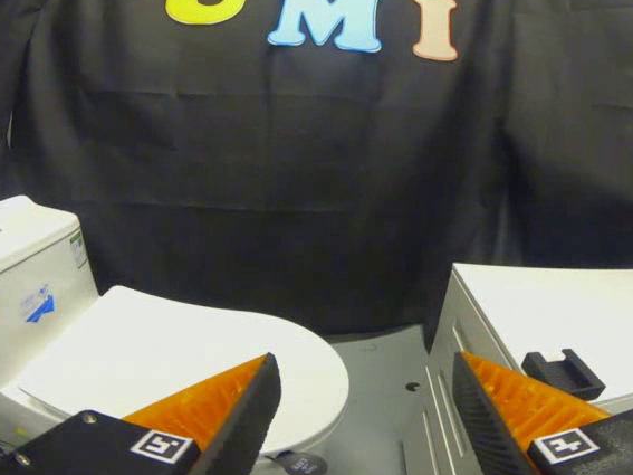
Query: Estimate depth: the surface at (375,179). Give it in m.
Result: Approximately 1.163 metres
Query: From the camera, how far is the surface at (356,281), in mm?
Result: Approximately 1295 millimetres
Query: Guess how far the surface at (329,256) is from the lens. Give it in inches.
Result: Approximately 48.7 inches
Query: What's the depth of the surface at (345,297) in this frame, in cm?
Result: Approximately 131.5 centimetres
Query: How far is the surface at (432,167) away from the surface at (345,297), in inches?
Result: Approximately 24.3 inches
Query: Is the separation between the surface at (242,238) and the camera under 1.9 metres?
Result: Yep
